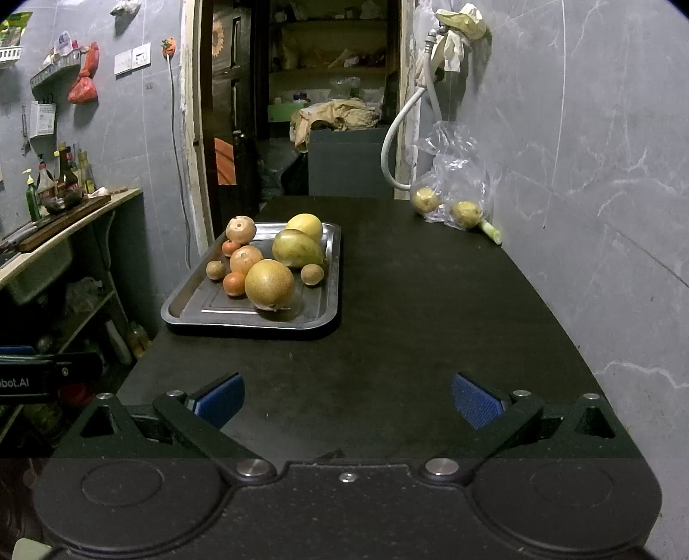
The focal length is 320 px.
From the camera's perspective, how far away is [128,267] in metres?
1.16

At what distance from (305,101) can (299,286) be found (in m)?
2.00

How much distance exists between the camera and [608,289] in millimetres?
260

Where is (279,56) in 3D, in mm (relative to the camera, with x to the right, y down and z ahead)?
(-467, -1637, 1701)

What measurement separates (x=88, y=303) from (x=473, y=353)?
4.224 feet

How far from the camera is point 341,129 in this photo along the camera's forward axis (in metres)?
1.50

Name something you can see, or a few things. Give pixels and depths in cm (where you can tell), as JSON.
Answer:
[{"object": "shiny metal tray", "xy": [241, 314]}, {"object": "matte black tabletop", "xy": [430, 310], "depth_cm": 36.9}]

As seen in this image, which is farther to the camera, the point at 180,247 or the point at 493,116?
the point at 180,247

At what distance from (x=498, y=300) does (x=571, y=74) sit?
33.0 cm

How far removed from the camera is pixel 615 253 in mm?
247

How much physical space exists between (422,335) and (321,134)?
3.890 ft

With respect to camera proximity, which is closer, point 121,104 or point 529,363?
point 529,363

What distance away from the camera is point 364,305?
376 mm

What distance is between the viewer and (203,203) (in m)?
1.06

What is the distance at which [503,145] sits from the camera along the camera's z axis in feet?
1.66

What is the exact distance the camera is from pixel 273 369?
28.5 centimetres

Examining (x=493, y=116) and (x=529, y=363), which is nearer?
(x=529, y=363)

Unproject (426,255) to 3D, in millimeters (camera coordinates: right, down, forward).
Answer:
(123, -67, 495)
